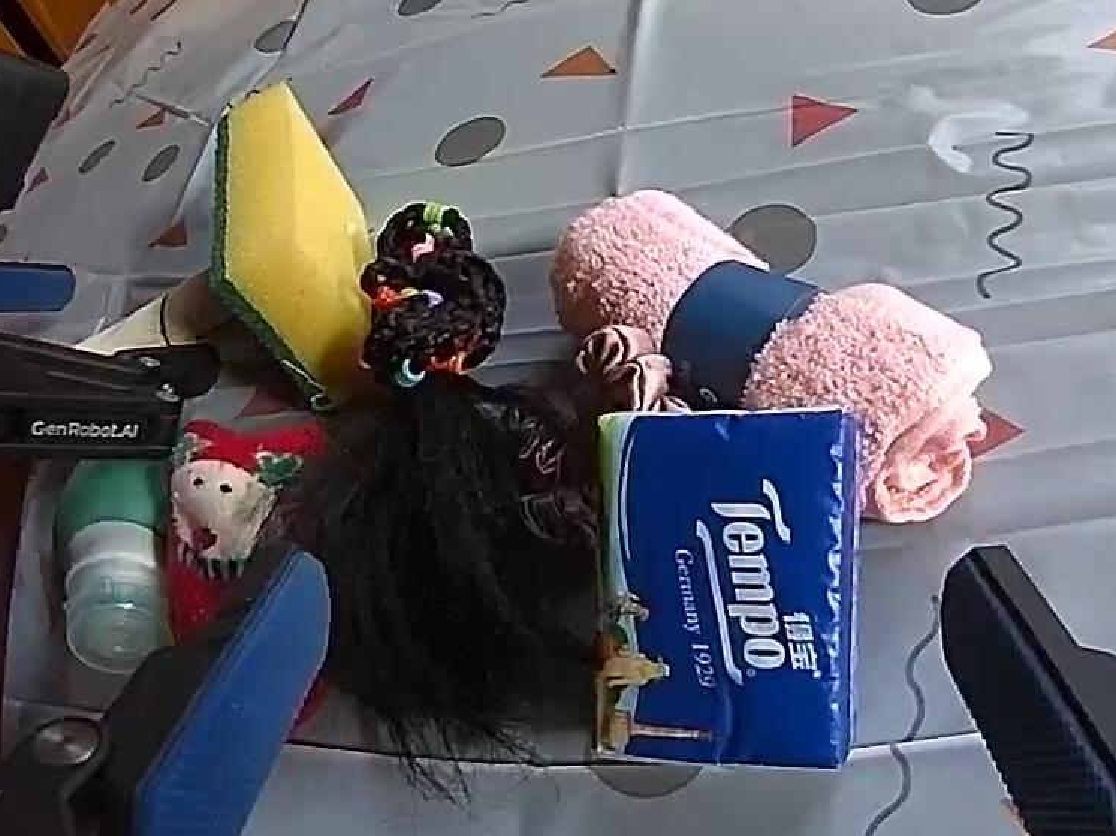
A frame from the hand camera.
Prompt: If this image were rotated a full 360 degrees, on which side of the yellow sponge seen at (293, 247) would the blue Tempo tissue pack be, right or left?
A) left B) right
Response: B)

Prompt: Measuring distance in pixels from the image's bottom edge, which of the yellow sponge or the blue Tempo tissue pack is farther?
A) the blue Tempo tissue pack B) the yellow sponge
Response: B)

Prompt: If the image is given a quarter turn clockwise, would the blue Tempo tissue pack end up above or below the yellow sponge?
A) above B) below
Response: B)

